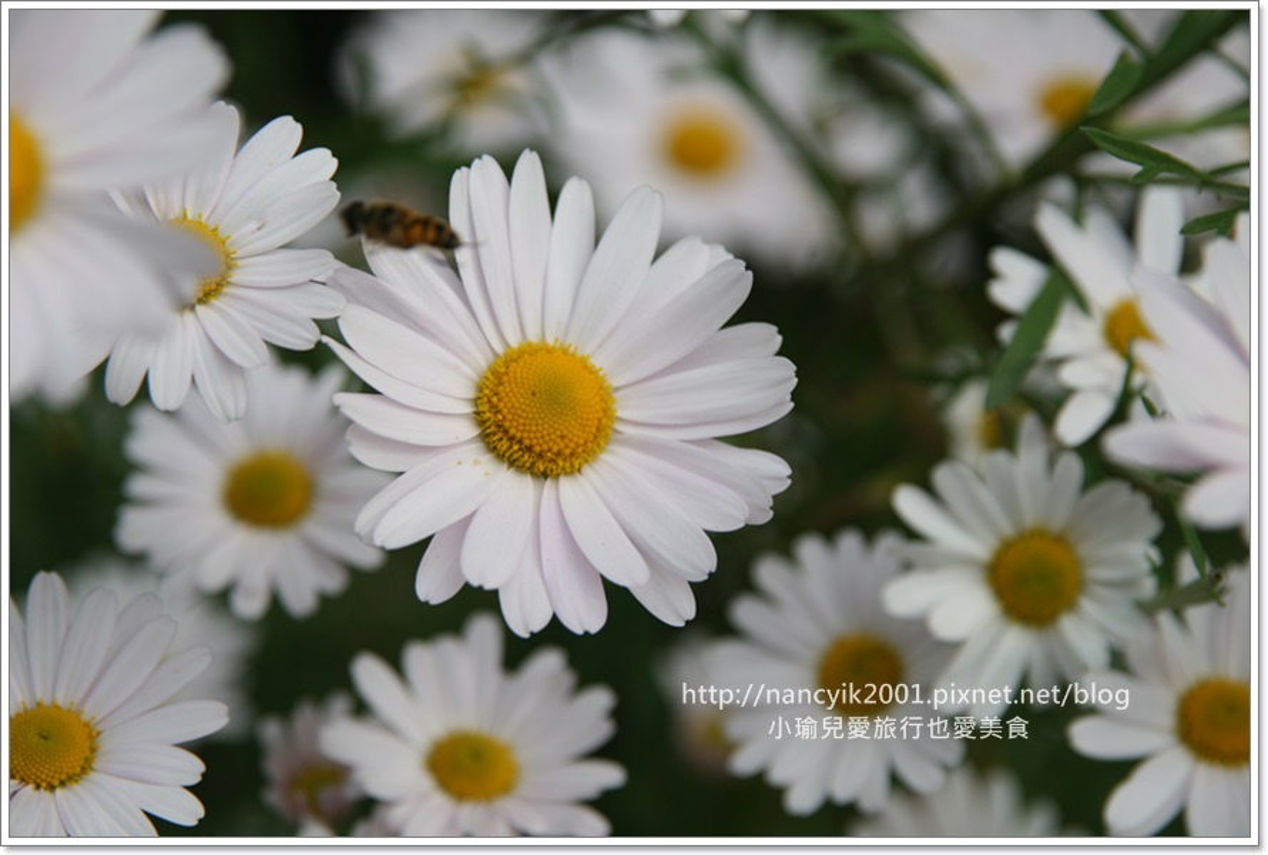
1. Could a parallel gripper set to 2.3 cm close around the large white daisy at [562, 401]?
No
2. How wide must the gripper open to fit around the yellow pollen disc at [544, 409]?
1.5 cm
